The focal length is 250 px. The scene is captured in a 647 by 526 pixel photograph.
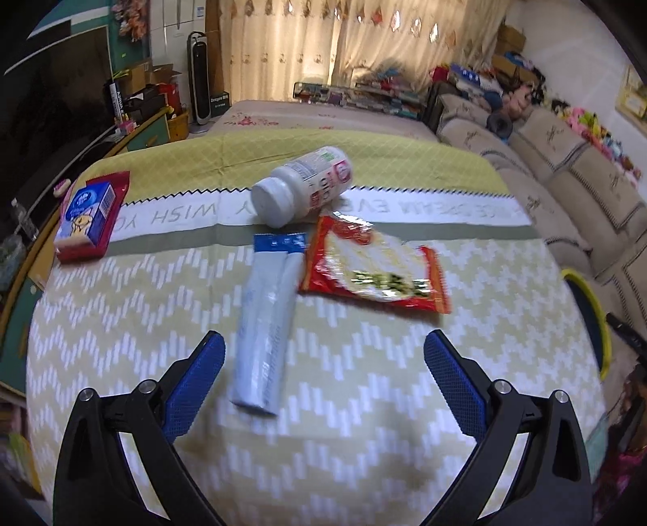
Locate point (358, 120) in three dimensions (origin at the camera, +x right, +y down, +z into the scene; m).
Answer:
(0.303, -1.185, 1.766)

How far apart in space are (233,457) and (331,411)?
6.4 centimetres

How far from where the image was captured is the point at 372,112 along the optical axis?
1.957 metres

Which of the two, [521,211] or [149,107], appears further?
[149,107]

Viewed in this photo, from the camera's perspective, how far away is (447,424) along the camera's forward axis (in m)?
0.123

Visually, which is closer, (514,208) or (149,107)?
(514,208)

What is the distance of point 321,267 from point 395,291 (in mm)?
54

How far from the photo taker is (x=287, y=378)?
135mm

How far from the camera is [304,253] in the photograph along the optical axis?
18.2cm

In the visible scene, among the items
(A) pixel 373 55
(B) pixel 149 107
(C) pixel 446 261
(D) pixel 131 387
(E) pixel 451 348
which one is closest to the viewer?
(E) pixel 451 348

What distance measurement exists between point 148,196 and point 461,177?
0.381 m

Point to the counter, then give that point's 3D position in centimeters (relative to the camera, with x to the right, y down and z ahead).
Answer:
(364,424), at (2.5, 9.2, 12.3)

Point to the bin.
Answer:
[587,319]

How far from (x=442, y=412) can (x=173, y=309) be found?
0.636ft

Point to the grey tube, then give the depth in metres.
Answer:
(267, 324), 0.127 metres

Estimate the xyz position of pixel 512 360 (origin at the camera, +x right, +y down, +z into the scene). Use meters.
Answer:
(0.160, 0.078, 0.151)

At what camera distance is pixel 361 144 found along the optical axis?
0.272 meters

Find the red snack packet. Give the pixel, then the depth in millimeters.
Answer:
(376, 270), 176 millimeters

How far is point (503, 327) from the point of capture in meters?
0.169

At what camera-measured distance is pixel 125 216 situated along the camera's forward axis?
19.3 centimetres

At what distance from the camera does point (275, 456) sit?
0.348 ft
